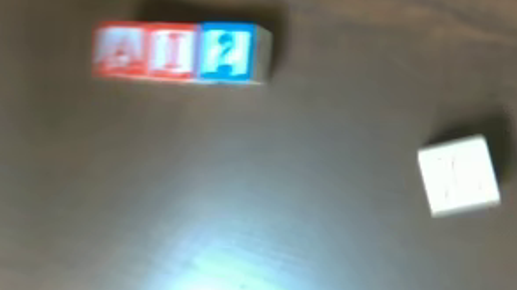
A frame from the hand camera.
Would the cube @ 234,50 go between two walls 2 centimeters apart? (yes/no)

No.

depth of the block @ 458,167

25.5 centimeters.

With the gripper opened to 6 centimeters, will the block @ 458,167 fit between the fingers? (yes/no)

Yes.

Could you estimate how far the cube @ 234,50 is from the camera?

28.5 centimeters.

